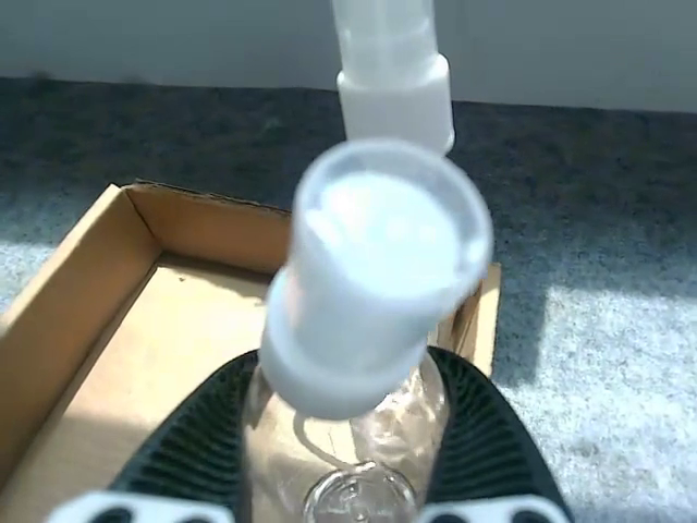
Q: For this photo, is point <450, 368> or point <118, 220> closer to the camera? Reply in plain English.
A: Measured from the camera, the closer of point <450, 368> and point <118, 220> is point <450, 368>.
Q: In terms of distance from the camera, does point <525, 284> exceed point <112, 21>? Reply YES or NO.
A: NO
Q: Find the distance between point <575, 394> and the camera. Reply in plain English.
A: Measured from the camera, point <575, 394> is 0.183 m away.
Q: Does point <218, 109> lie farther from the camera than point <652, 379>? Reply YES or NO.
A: YES
